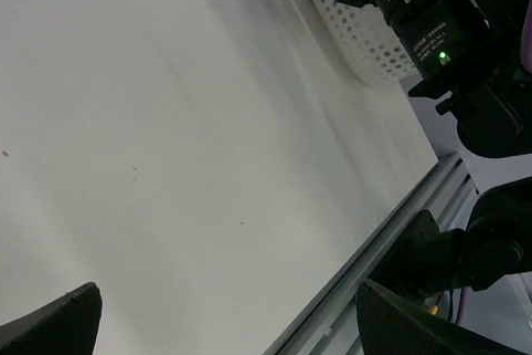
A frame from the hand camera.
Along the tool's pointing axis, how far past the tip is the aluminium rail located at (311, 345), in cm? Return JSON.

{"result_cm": 8.3}

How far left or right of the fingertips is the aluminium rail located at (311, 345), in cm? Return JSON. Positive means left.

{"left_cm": -7.2}

